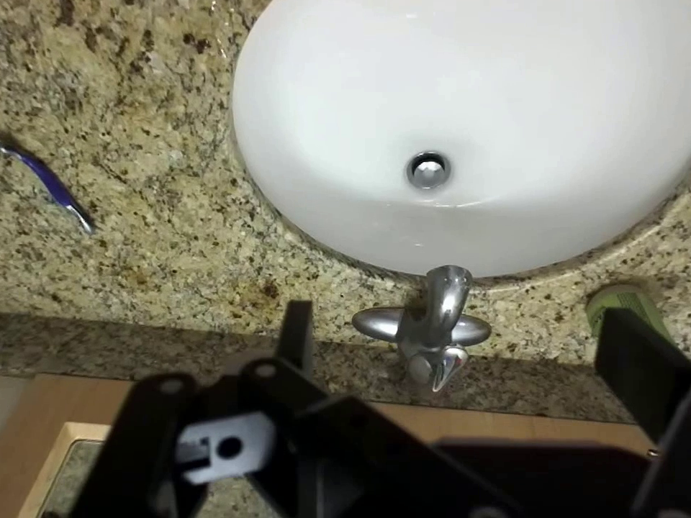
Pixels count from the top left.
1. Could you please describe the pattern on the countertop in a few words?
Speckled beige, brown and black
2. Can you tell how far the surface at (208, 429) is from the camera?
11.0 centimetres.
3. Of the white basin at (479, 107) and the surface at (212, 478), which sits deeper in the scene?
The white basin at (479, 107).
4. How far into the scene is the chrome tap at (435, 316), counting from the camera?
50.7 centimetres.
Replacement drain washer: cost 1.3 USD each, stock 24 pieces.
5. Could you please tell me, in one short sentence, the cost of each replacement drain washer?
Each replacement drain washer costs 1.3 USD.
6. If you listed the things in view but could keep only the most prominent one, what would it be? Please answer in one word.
Sink
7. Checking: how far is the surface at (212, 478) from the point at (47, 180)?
49.0 centimetres.
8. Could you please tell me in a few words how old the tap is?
Can't tell from the photo
